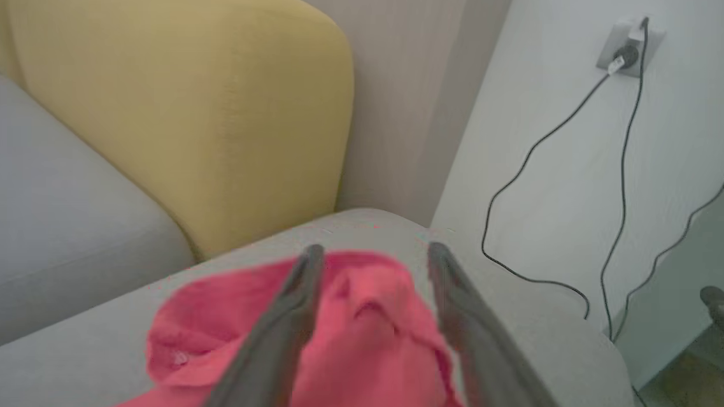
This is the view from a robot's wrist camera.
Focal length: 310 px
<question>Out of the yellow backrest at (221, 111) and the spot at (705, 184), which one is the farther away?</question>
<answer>spot at (705, 184)</answer>
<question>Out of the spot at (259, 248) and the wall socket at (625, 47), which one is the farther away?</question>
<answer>wall socket at (625, 47)</answer>
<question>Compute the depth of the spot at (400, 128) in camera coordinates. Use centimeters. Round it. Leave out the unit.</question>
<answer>64</answer>
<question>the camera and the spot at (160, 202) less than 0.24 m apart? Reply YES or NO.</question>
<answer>NO</answer>
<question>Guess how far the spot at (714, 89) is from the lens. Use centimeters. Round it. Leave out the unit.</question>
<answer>52</answer>
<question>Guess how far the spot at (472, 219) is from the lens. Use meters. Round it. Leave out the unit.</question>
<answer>0.85</answer>
